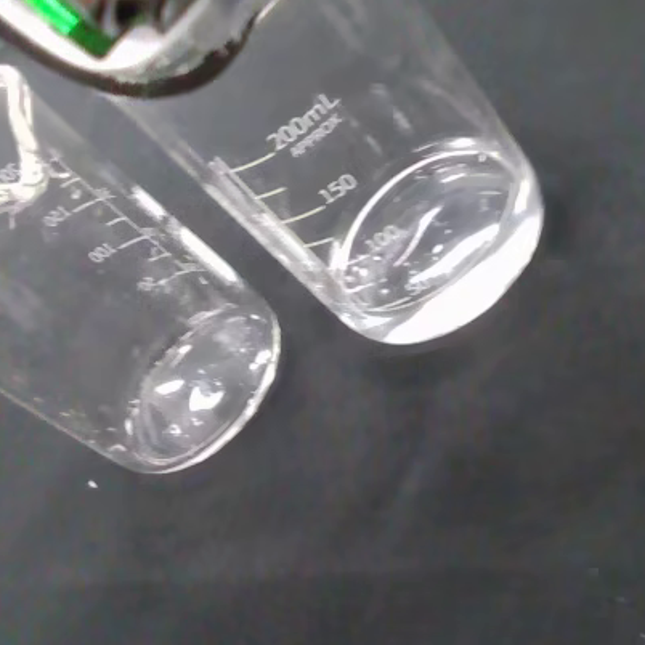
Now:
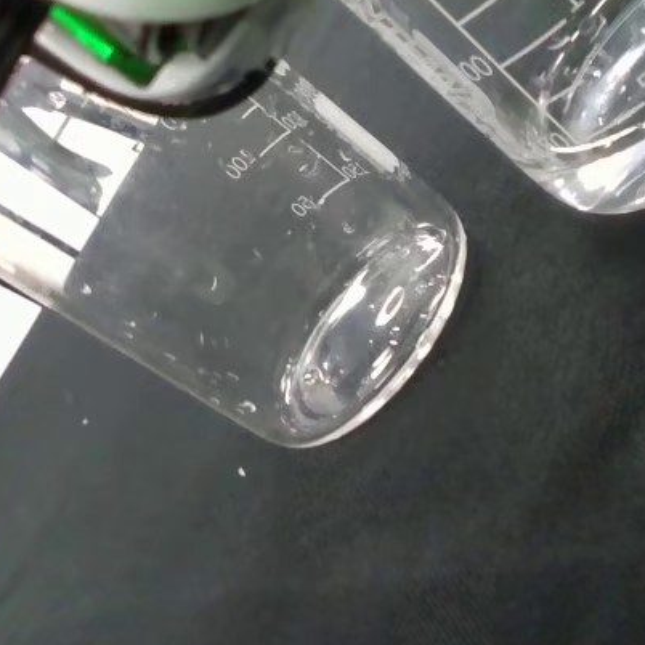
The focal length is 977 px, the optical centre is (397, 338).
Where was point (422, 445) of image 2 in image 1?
[251, 484]
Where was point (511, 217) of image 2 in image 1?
[311, 319]
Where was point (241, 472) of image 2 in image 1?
[92, 485]
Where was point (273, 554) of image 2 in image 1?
[132, 553]
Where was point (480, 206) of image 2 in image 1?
[286, 303]
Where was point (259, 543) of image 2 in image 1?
[116, 544]
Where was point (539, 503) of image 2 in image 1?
[337, 533]
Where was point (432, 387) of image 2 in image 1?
[256, 441]
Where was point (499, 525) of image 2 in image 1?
[310, 545]
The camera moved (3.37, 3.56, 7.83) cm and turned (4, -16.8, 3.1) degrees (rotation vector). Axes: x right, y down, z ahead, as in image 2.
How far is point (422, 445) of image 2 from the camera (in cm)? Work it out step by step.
Match in image 1: (251, 484)
Lens distortion: small
Corrected for the turn = (251, 484) rotated by (-4, 16.8, -3.1) degrees = (550, 555)
Disparity in x = 550 - 422 = 128 px
Pixels from centre = 550 - 397 = 153 px
Depth = (focal length * move right - pixels from centre * move ahead) / disparity = (977 * 3.37 - 153 * 7.83) / 128 = (3292.49 - 1197.99) / 128 = 2094.5 / 128 = 16.4 cm
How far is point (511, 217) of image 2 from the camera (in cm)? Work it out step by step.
Match in image 1: (311, 319)
Lens distortion: small
Corrected for the turn = (311, 319) rotated by (-4, 16.8, -3.1) degrees = (602, 385)
Disparity in y = 385 - 217 = 168 px
Pixels from centre = 385 - 338 = 47 px
Depth = (focal length * move down - pixels from centre * move ahead) / disparity = (977 * 3.56 - 47 * 7.83) / 168 = (3478.12 - 368.01) / 168 = 3110.11 / 168 = 18.5 cm
